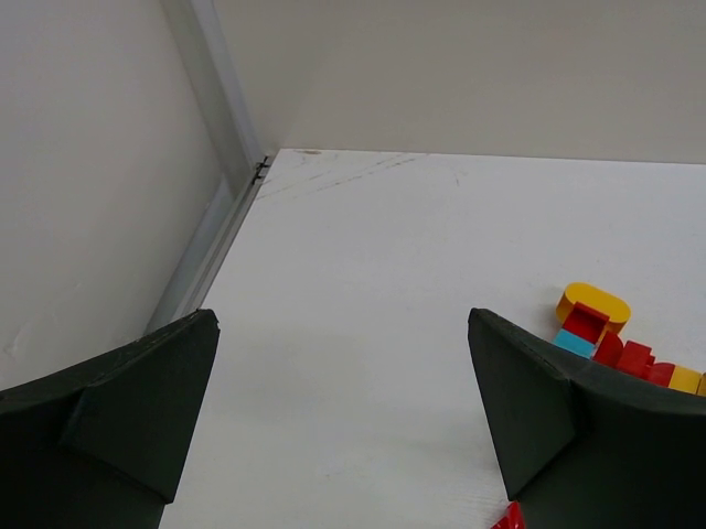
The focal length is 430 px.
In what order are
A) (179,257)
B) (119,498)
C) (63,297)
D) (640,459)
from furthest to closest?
1. (179,257)
2. (63,297)
3. (119,498)
4. (640,459)

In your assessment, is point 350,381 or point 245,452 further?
point 350,381

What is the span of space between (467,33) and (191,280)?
1.644 feet

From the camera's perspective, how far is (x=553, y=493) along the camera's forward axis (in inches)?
3.45

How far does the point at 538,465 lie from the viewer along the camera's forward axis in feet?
0.31

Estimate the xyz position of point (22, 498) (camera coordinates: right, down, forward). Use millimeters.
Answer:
(-52, 36, 67)

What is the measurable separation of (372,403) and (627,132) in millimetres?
497

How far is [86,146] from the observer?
0.45 meters

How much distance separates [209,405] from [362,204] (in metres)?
0.33

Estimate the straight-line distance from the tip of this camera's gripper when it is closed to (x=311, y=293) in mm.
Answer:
372

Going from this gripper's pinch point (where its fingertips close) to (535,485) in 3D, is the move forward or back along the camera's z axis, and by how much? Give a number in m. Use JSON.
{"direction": "back", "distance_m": 0.053}

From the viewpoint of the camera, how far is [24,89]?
0.38 meters

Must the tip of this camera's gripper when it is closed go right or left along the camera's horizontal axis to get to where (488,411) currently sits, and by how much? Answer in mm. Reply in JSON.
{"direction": "right", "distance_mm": 46}

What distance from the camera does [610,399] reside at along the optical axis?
6.9cm

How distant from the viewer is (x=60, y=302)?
0.43 metres

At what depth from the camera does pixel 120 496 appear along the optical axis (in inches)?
3.60

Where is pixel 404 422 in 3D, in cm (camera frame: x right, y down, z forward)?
(4.6, 14.5, 41.0)

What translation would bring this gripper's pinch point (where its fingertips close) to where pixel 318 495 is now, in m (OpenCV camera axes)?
(-0.027, 0.181, 0.227)

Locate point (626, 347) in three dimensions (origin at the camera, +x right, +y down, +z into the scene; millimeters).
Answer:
(234, 67, 370)

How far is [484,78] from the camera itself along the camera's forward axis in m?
0.56

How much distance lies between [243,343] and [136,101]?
0.33 meters

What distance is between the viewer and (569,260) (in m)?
0.51

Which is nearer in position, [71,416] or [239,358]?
[71,416]

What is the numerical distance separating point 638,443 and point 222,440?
41.8cm

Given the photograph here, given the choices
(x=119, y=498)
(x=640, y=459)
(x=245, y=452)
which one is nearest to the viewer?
(x=640, y=459)

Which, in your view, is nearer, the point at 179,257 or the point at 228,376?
the point at 228,376

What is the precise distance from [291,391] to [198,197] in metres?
0.40
